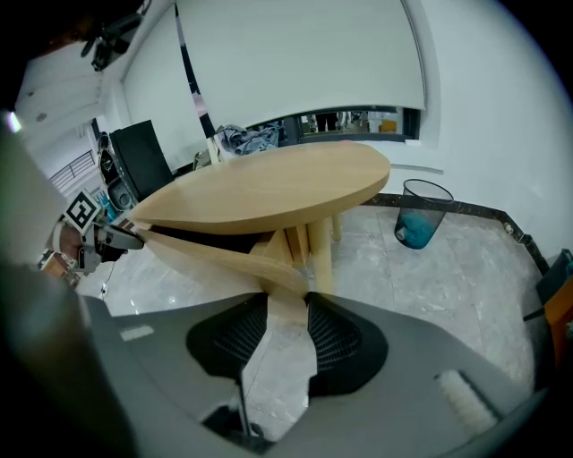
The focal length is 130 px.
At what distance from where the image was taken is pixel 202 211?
0.133 m

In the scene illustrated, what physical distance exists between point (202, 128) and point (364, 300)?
1.740 meters

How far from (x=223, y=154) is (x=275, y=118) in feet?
1.540

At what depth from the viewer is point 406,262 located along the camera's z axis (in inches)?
18.09

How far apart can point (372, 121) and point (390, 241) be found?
3647mm

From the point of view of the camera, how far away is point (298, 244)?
0.587 feet

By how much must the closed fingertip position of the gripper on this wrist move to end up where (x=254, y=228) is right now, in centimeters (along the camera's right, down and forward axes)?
(-2.2, -5.0, 0.7)

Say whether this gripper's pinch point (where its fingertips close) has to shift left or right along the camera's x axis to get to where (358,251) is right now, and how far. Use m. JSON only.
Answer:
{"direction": "right", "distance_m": 0.328}

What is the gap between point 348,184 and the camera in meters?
0.115

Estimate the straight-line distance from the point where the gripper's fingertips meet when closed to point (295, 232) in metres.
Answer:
0.075

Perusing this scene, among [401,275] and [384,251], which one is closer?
[401,275]

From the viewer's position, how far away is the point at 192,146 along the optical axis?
116.3 centimetres

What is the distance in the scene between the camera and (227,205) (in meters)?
0.131

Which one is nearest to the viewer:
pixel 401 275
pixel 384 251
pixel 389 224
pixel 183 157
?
pixel 401 275

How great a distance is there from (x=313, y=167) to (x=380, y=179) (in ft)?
0.292

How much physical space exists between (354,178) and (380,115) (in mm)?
4147

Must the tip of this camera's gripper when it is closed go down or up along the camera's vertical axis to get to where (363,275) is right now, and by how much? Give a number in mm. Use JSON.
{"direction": "down", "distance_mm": 147}

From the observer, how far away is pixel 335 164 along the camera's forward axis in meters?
0.174

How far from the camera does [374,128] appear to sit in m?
2.634

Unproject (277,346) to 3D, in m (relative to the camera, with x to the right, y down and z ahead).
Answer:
(-0.033, 0.389, 0.340)

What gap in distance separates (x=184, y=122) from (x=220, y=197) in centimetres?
166.0

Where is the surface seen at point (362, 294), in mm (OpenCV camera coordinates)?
(267, 254, 418)

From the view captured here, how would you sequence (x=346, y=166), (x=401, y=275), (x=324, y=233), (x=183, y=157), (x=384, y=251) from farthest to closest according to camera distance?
1. (x=183, y=157)
2. (x=384, y=251)
3. (x=401, y=275)
4. (x=324, y=233)
5. (x=346, y=166)

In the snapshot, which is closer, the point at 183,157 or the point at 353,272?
the point at 353,272

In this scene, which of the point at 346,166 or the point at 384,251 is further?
the point at 384,251

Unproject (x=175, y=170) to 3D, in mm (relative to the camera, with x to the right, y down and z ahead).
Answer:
(-1663, -800, 1544)

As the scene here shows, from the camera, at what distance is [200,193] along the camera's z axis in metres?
0.188
